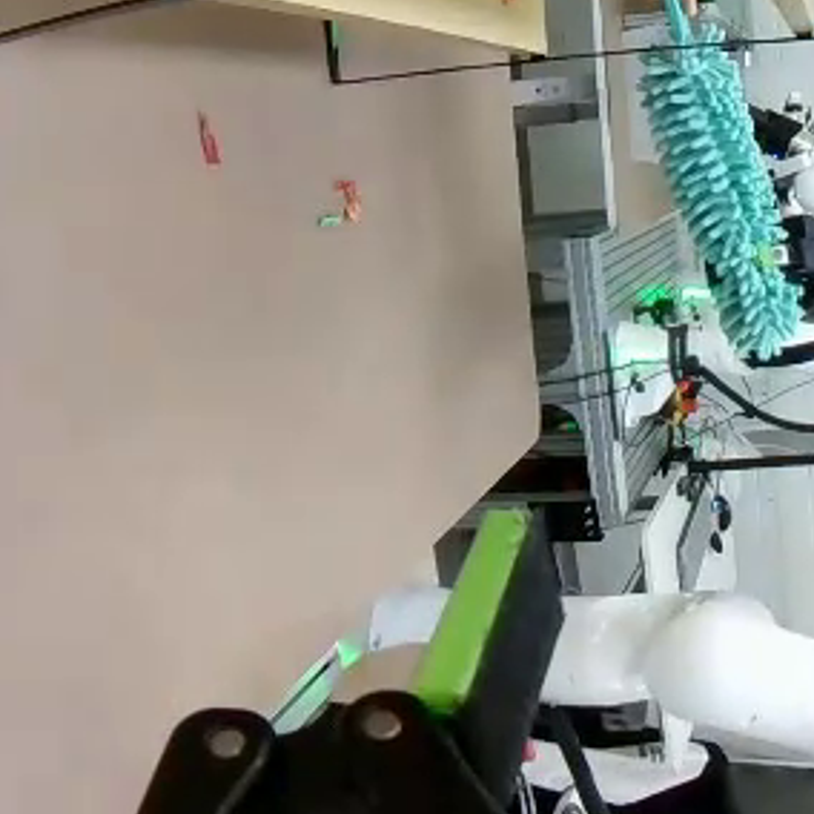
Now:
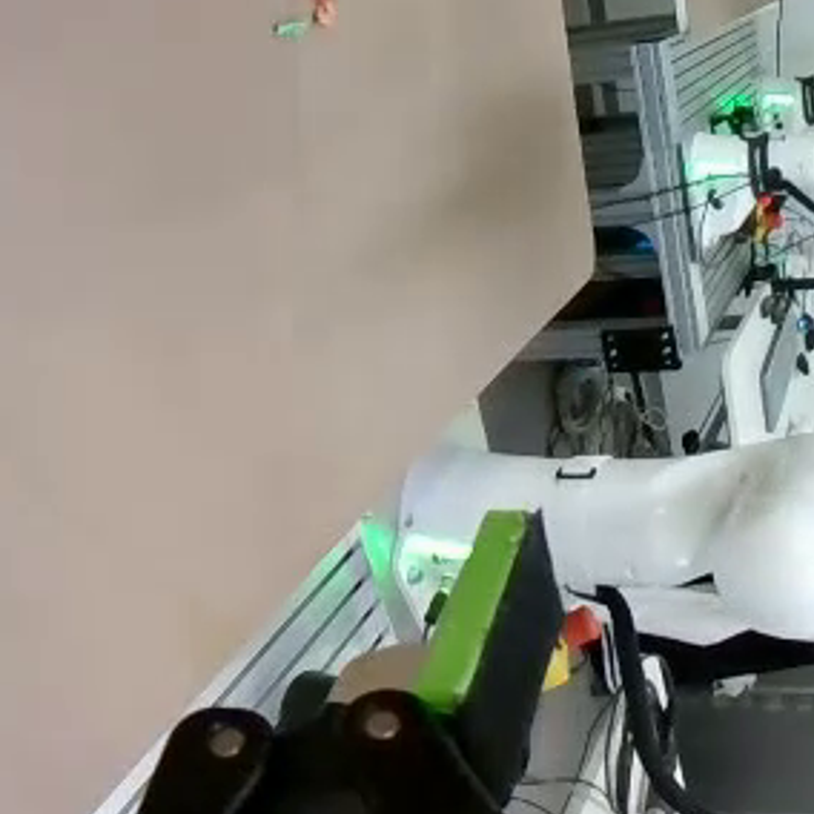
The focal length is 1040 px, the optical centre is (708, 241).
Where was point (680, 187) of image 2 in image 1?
[606, 371]
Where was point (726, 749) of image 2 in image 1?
out of view
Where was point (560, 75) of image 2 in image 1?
[517, 262]
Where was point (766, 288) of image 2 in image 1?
[682, 468]
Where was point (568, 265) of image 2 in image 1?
[518, 429]
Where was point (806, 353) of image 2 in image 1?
[720, 533]
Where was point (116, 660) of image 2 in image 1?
[192, 690]
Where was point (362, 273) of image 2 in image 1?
[370, 418]
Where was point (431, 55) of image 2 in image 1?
[422, 247]
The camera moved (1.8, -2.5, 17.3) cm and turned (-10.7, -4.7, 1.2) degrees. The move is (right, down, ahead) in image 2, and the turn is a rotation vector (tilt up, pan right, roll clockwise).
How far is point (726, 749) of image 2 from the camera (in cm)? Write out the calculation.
Match in image 1: out of view, so can't triangulate
Depth ≈ 357.3 cm
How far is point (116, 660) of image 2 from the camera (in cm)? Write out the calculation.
Match in image 1: (192, 690)
Lens distortion: too large to triangulate
Depth ≈ 36.9 cm
